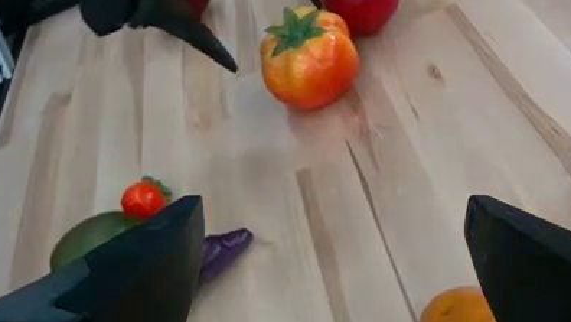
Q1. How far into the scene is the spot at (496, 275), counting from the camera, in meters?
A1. 0.093 m

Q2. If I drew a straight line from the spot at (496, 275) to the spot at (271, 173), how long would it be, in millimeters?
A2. 273 mm

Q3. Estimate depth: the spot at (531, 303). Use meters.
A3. 0.082 m

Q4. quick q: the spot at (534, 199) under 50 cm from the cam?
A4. yes

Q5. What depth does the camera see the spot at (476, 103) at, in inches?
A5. 13.0 in

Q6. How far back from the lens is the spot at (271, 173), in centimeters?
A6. 36.0 cm

